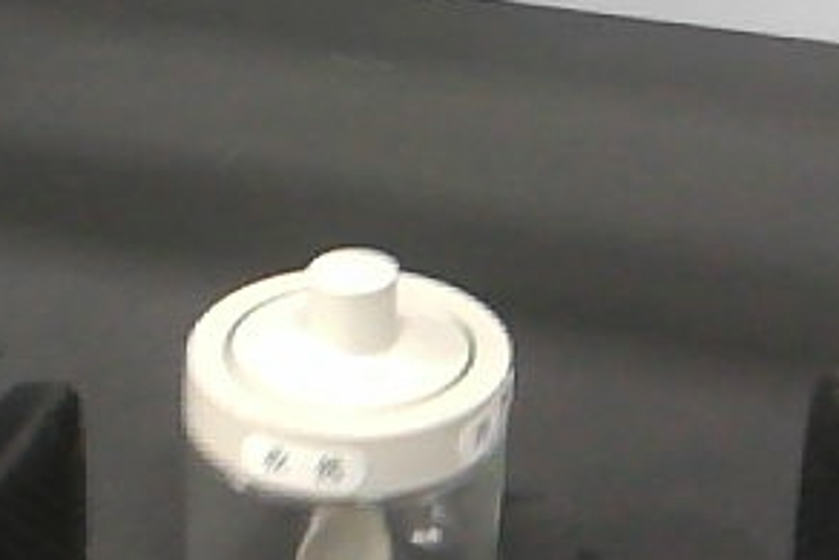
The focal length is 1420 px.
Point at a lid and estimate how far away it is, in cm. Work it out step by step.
Location: (346, 374)
Opposite edges: (185, 373), (510, 373)
Apparent size = 510 - 185 = 325 px
Real size: about 8.0 cm
Depth = focal length * real size / apparent size = 1420 * 8.0 / 325 = 35.0 cm
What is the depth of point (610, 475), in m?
0.450
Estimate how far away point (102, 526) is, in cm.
41.5
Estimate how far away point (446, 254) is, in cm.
58.5
